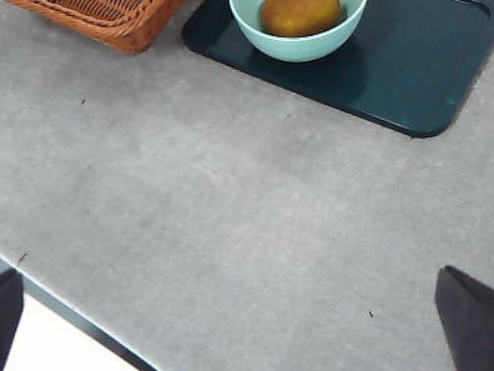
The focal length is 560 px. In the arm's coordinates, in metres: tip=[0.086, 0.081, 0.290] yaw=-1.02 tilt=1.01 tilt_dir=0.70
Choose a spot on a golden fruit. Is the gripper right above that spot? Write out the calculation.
Golden fruit: at (301, 6)
Going straight down, the gripper lands: below the image
Error right in the image: about 0.013 m
Error up in the image: about 0.337 m
Image right, in the arm's axes = (cos(yaw), sin(yaw)) = (cos(-1.02), sin(-1.02)) = (0.523, -0.852)
Image up, in the arm's axes = (-sin(yaw), cos(yaw)) = (0.852, 0.523)
Move = error right * image right + error up * image up = 0.013 * (0.523, -0.852) + 0.337 * (0.852, 0.523) = (0.294, 0.165) m
Goal = tip + move = (0.086, 0.081) + (0.294, 0.165) = (0.380, 0.246) m
Distance to move = sqrt(0.294^2 + 0.165^2) = 0.337 m
Lined up (within 0.02 m)? 0.337 >= 0.02, so no
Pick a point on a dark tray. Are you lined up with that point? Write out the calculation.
Dark tray: at (419, 51)
Going straight down, the gripper lands: below the image
Error right in the image: about 0.111 m
Error up in the image: about 0.315 m
Image right, in the arm's axes = (cos(yaw), sin(yaw)) = (cos(-1.02), sin(-1.02)) = (0.523, -0.852)
Image up, in the arm's axes = (-sin(yaw), cos(yaw)) = (0.852, 0.523)
Move = error right * image right + error up * image up = 0.111 * (0.523, -0.852) + 0.315 * (0.852, 0.523) = (0.326, 0.070) m
Goal = tip + move = (0.086, 0.081) + (0.326, 0.070) = (0.412, 0.151) m
Distance to move = sqrt(0.326^2 + 0.070^2) = 0.333 m
Lined up (within 0.02 m)? 0.333 >= 0.02, so no
